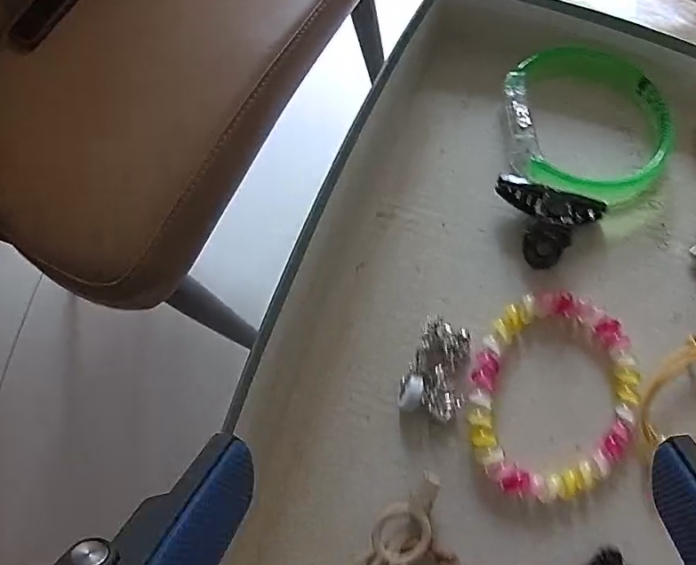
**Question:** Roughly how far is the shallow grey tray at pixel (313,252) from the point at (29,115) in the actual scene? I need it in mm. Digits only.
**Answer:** 446

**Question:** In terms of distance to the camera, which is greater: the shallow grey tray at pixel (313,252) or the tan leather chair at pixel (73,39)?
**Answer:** tan leather chair

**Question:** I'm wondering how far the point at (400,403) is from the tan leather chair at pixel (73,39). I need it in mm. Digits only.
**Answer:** 528

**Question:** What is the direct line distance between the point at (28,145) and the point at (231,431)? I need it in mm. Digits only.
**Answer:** 435

